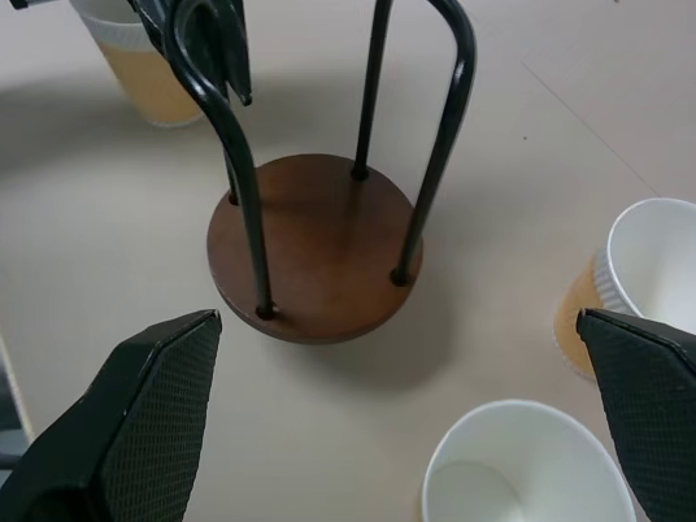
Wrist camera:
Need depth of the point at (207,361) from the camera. 9.5 centimeters
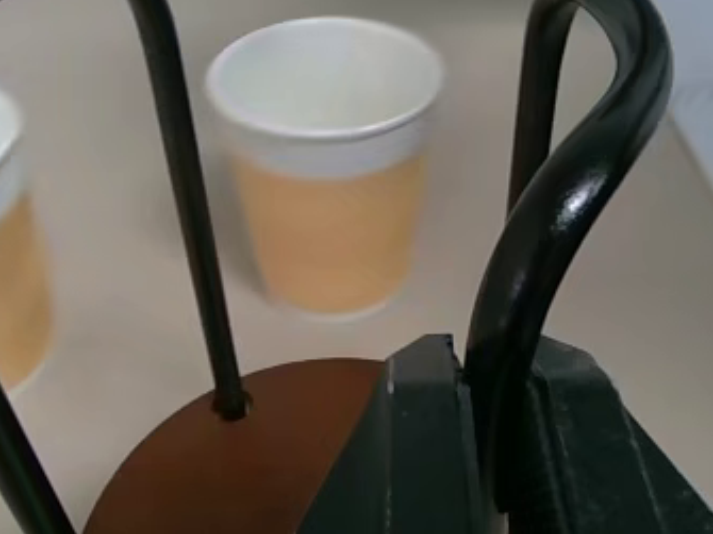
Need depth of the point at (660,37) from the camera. 8.1 centimeters
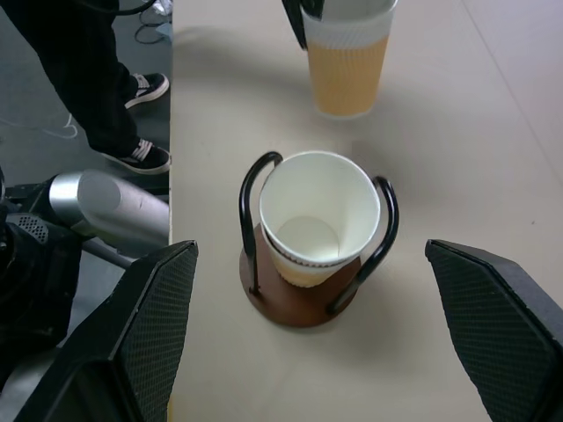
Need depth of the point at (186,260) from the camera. 9.4 centimeters
